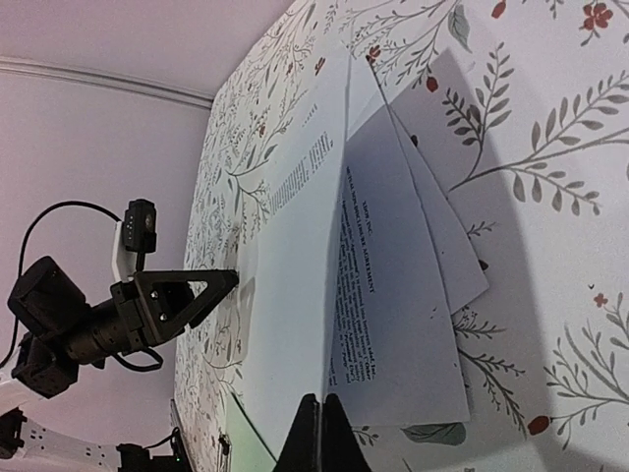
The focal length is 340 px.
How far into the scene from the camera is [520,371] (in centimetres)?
9.1

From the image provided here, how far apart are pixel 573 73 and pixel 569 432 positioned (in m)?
0.118

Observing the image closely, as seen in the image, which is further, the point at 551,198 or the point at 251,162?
the point at 251,162

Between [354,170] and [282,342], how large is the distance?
13.5 centimetres

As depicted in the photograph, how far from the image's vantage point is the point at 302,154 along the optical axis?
252 millimetres

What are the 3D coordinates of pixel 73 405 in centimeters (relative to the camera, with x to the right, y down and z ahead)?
(-57.6, 40.5, 57.9)

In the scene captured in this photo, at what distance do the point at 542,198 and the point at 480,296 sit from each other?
0.137 ft

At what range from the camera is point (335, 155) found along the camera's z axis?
0.693 ft

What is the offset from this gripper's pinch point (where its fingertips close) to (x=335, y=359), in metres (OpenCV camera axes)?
(0.010, 0.017, 0.087)

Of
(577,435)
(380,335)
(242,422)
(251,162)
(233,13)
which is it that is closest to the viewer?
(577,435)

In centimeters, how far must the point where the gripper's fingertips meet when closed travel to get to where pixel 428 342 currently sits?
5.7

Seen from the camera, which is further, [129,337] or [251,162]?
[251,162]

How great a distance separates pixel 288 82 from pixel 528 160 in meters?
0.259

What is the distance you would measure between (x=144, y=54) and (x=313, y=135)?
0.496m

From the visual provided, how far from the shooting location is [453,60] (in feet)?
0.437

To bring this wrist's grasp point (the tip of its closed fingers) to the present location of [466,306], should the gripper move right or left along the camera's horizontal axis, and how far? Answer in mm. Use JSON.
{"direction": "right", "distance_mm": 55}

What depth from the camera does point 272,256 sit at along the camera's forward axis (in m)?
0.274

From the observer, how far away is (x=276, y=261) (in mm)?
266

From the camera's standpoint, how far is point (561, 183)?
88 mm

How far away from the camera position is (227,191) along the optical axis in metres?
0.432

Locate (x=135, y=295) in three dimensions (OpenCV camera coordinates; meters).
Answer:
(-0.164, 0.055, 0.271)

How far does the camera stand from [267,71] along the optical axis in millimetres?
374

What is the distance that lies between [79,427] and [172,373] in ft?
0.977

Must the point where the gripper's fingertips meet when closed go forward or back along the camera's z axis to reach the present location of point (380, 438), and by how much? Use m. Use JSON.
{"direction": "forward", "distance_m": 0.046}

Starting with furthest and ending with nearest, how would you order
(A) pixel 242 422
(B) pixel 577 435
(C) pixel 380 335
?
(A) pixel 242 422, (C) pixel 380 335, (B) pixel 577 435

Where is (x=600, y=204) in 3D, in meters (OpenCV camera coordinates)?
(0.086, -0.009, 0.076)

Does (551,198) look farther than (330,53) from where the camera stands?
No
